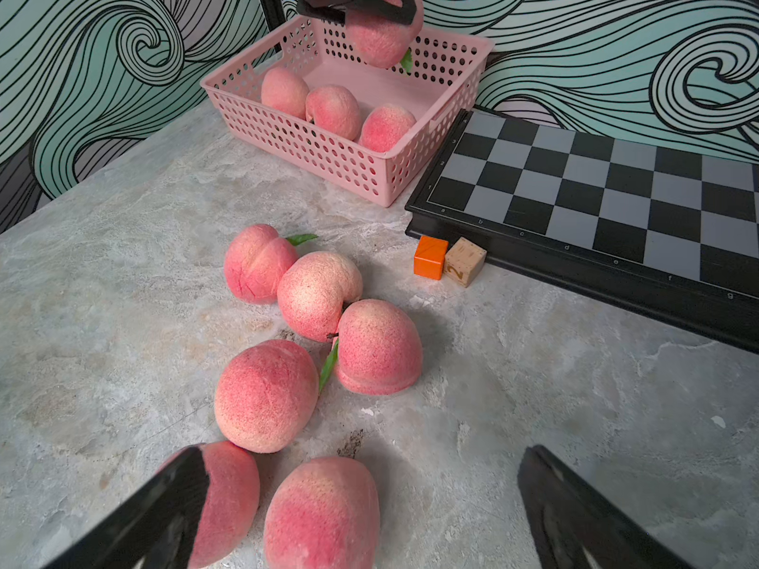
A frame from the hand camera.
Query: If the arm must stay on the far side of the wooden cube at column 464, row 261 from the peach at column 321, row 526, which side of the wooden cube at column 464, row 261 should it be on, right or left?
Result: Right.
Query: If the wrist camera were rolled a half turn about its viewing axis before the shot, which side of the peach would the wooden cube at column 464, row 261 appear on, right or left?
Result: Left.
Query: Using screen coordinates where y increases downward, is the dy needed to move a cursor from the peach to the orange cube at column 432, row 247 negative or positive?
Result: Negative.
Query: In top-left-origin pixel coordinates, would checking whether the y of the peach exceeds the y of the wooden cube at column 464, row 261 return true?
Result: Yes.
Query: If a lamp at the camera lit two equally pale objects, which would get more light, the wooden cube at column 464, row 261 or the peach?
Result: The peach.
